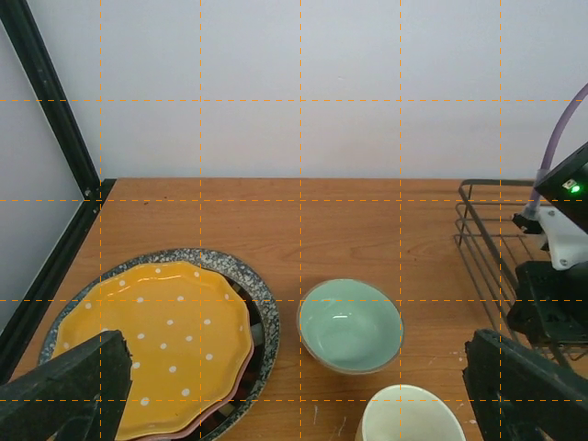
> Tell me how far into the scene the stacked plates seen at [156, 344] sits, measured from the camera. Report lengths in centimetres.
Around 37.8cm
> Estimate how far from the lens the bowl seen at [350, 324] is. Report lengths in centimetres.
Around 44.0cm
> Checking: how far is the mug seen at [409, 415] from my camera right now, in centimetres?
Around 31.8cm
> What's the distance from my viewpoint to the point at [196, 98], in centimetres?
Around 60.0cm
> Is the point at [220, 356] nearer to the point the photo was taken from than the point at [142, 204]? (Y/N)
Y
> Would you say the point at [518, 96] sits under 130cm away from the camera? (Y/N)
Y
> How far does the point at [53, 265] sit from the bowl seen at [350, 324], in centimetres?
Around 45.7cm
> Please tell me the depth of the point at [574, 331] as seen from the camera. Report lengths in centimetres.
Around 27.6cm
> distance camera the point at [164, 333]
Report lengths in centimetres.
Around 38.7cm
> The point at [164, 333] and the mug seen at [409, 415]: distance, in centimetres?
Around 25.7cm
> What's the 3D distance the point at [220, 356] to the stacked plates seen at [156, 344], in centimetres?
Around 6.9cm
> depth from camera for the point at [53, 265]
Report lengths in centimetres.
Around 55.0cm
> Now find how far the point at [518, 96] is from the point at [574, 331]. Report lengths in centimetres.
Around 48.6cm
